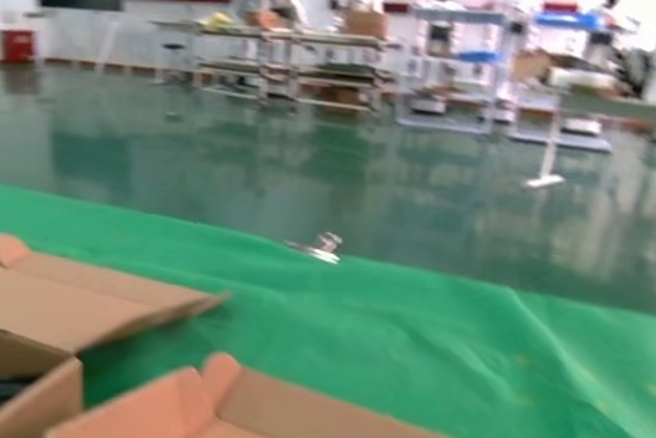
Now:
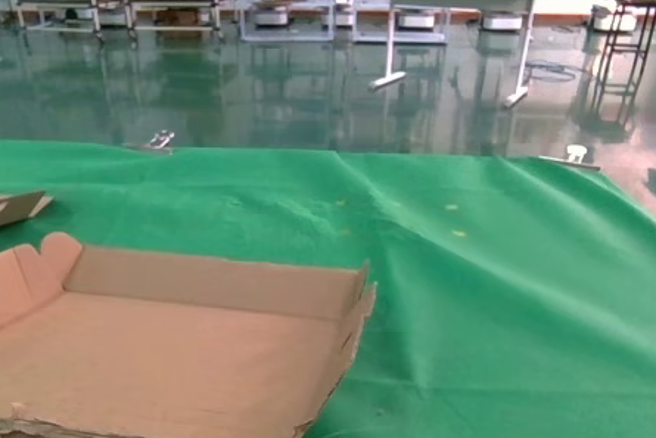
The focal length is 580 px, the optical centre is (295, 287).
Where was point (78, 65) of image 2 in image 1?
[238, 127]
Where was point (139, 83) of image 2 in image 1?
[290, 150]
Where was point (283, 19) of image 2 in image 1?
[440, 108]
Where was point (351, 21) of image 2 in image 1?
[510, 117]
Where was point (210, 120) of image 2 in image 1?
[351, 195]
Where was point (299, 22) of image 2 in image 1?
[455, 112]
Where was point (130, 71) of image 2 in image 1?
[284, 138]
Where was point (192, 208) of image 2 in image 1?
[355, 336]
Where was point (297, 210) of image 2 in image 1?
[470, 360]
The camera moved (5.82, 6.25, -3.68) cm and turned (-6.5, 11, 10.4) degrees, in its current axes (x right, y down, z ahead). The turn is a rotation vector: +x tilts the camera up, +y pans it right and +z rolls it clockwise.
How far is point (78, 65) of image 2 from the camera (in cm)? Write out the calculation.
In image 1: (238, 127)
Lens distortion: small
Without the rotation = (238, 127) rotated by (6.5, -11, -10.4) degrees = (81, 70)
Shift in y = 70 - 65 = 5 px, too small to triangulate
Depth by eye ≈ 441.5 cm
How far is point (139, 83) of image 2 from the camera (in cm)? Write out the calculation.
In image 1: (290, 150)
Lens distortion: small
Without the rotation = (290, 150) rotated by (6.5, -11, -10.4) degrees = (143, 88)
Shift in y = 88 - 83 = 5 px, too small to triangulate
Depth by eye ≈ 397.9 cm
